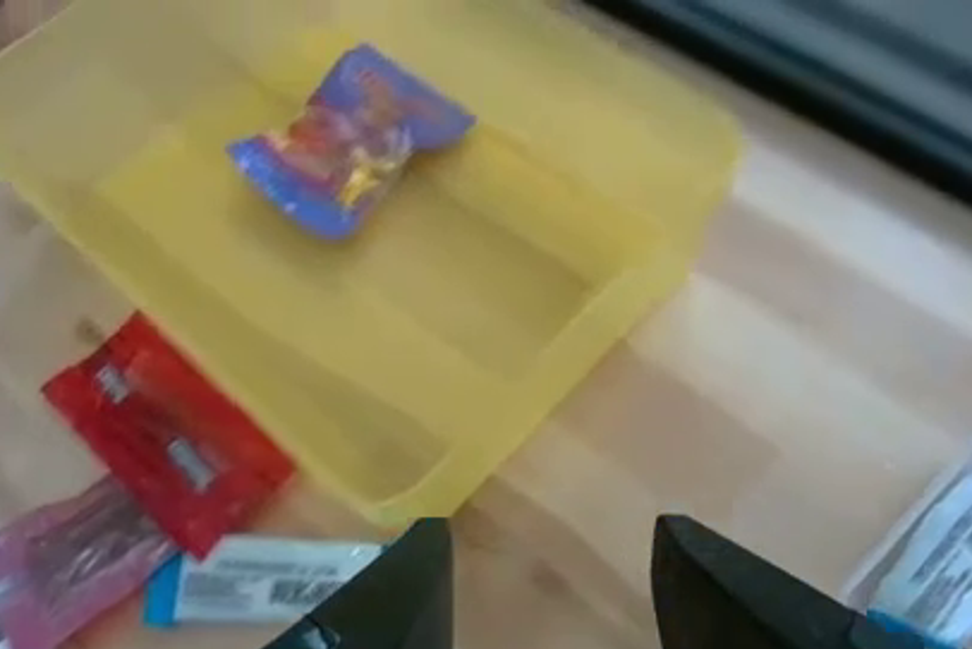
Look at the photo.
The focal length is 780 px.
At what distance from the camera does the red packet at x=180, y=444 appear? 28.7 centimetres
Checking: how far is the purple packet at x=324, y=166 from my camera right now? 33.3 centimetres
For a two-finger grasp, how wide is the red packet at x=180, y=444? 4.7 centimetres
